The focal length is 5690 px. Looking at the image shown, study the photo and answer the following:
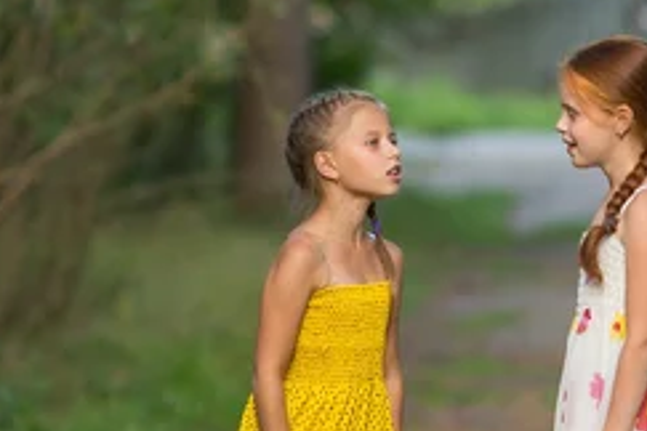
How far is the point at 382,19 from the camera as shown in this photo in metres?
52.1

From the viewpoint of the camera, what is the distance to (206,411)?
24.9 metres

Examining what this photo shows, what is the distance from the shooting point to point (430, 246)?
1758 inches

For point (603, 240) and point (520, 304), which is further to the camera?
point (520, 304)

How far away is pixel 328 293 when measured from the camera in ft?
38.5

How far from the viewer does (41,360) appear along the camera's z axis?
26309mm

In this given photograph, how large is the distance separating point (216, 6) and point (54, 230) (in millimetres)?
1342

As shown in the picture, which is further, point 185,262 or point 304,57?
point 304,57

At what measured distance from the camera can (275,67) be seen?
44251 millimetres

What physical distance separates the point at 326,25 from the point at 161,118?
21951mm

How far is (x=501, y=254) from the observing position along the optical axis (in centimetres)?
4387

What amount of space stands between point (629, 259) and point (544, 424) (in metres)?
14.3

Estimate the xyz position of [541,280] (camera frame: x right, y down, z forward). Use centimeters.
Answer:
(152, 45, 3959)

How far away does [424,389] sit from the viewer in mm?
28174

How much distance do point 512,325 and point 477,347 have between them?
2050 mm

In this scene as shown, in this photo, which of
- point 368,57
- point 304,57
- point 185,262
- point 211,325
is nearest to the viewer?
point 211,325

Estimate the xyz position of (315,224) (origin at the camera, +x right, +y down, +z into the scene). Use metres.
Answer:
(-0.02, 0.02, 11.86)

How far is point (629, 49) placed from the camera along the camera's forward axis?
1169 centimetres

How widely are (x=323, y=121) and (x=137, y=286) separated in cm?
1930

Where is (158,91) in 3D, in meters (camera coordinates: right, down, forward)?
(-0.74, -0.55, 25.42)

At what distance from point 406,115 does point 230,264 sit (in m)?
36.7

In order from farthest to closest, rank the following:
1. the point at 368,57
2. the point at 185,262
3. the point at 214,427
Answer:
the point at 368,57
the point at 185,262
the point at 214,427

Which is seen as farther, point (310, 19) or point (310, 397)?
point (310, 19)
